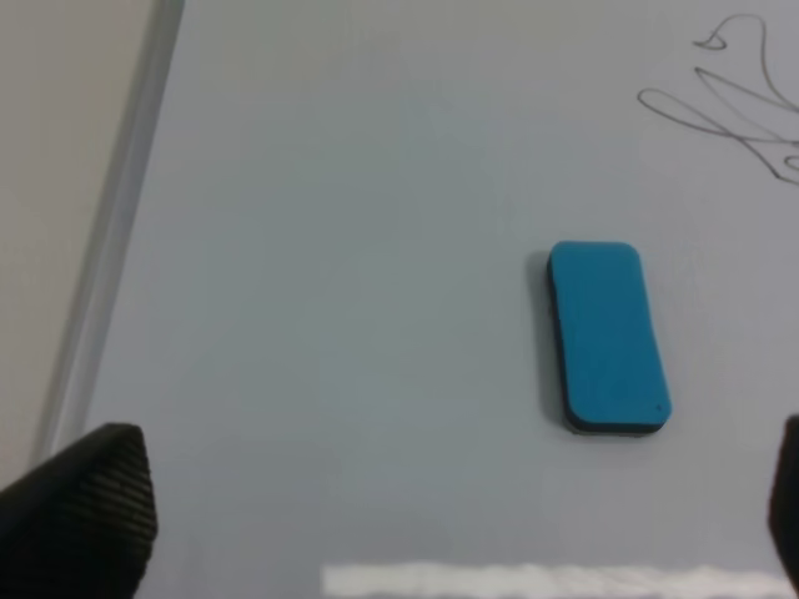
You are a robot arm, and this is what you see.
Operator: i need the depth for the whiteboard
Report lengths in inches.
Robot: ~16.1 inches.
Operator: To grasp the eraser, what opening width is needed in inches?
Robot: ~2.1 inches.
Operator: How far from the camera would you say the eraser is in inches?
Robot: ~15.7 inches.
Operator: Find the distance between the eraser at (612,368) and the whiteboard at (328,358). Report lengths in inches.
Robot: ~5.9 inches.
